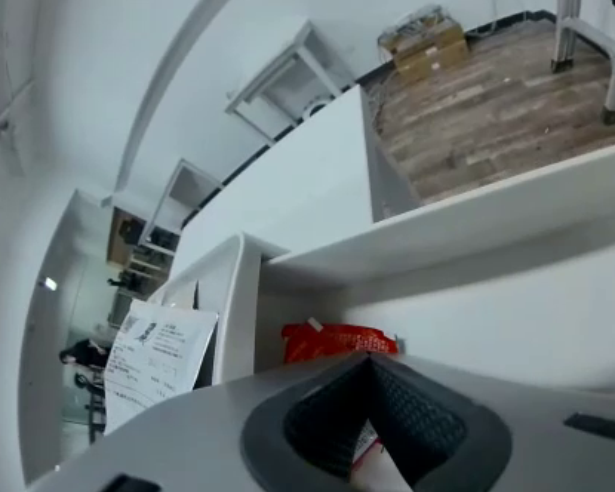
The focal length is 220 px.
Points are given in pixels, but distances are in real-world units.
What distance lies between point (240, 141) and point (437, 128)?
7.209 feet

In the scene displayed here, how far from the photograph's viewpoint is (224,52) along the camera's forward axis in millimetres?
1610

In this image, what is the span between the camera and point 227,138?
2.51 meters

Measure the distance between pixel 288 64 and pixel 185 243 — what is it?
139.0 centimetres

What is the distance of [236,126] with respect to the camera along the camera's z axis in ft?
7.71

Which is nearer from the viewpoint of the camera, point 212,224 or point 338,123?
point 338,123

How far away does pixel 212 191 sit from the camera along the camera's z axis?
3.39 meters

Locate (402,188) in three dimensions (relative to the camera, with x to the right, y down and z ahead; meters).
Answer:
(0.158, -0.099, 0.351)

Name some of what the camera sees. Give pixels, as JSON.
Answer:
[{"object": "red packet", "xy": [338, 341]}]

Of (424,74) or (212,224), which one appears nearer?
(212,224)

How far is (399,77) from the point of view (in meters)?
1.44

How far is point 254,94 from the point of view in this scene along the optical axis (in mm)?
1484

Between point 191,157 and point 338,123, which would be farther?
point 191,157

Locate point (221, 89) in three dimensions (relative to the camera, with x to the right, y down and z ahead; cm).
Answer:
(-90.5, -148.6, 195.1)

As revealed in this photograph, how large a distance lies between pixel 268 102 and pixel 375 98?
1051 millimetres

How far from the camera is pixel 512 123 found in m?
0.72

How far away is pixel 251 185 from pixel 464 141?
3.677 ft

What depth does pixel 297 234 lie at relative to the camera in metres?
0.21
